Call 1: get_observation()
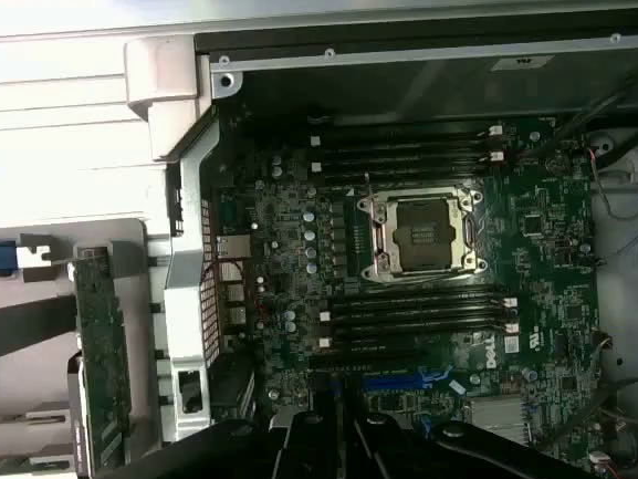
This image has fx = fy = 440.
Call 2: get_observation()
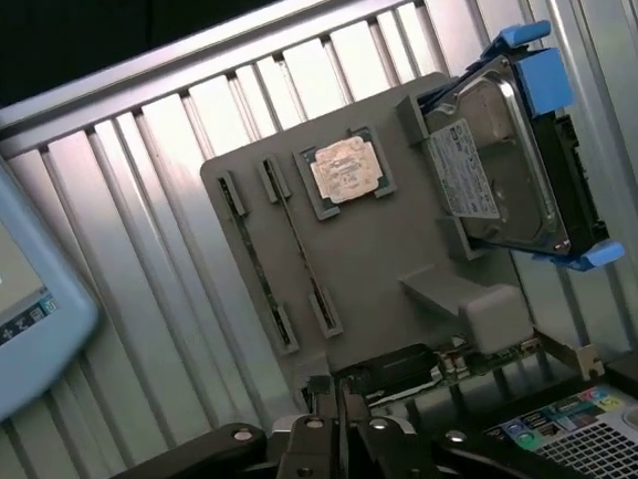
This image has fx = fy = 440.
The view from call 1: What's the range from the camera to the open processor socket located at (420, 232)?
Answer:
0.36 m or so.
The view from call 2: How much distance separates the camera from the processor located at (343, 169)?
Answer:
It's about 0.33 m away.
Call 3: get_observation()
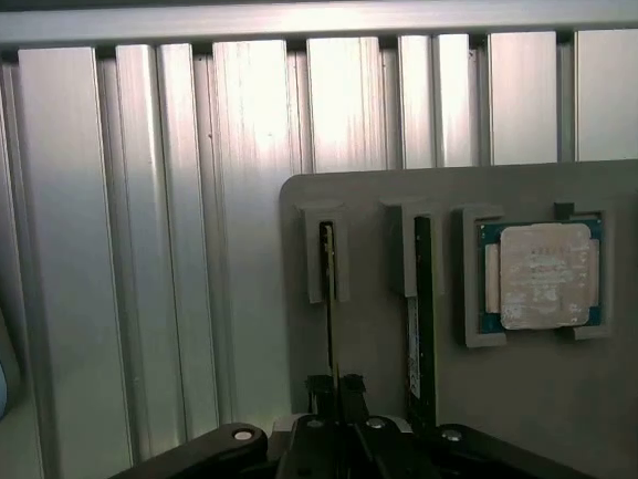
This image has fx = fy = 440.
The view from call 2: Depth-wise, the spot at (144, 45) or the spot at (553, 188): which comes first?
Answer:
The spot at (553, 188) is nearer.
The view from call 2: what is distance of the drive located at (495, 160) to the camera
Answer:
It's roughly 0.24 m from the lens.
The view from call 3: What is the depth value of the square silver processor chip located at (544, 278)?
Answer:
Maybe 0.18 m.
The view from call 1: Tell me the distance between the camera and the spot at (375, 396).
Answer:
Maybe 0.36 m.
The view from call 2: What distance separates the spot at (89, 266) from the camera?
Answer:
Depth: 0.34 m.
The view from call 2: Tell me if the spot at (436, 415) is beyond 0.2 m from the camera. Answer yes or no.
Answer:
Yes.
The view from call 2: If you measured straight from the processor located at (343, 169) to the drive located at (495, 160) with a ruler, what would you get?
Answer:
That's roughly 0.12 m.
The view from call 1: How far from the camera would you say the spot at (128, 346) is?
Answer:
0.36 m from the camera.
